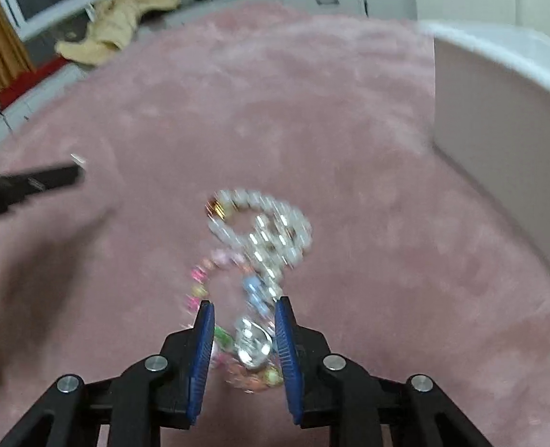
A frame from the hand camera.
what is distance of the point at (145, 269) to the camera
175 mm
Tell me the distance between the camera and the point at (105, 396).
59 mm
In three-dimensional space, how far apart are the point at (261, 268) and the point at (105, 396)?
116 mm
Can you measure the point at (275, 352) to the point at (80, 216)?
205 mm
